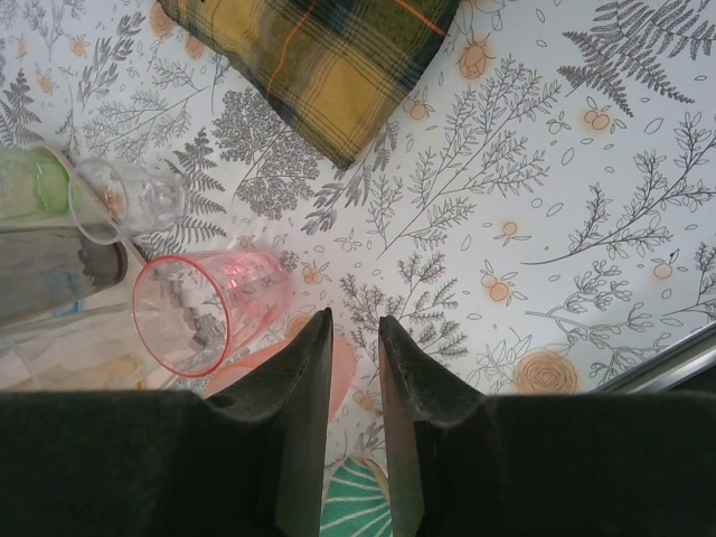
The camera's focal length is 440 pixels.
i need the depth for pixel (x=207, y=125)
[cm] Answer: 35.8 centimetres.
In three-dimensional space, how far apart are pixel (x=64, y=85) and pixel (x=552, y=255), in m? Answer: 0.453 metres.
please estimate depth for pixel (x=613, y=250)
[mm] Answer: 262 millimetres.
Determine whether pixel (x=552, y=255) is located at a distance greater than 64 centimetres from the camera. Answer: Nope.
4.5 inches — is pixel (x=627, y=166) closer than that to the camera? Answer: Nope.
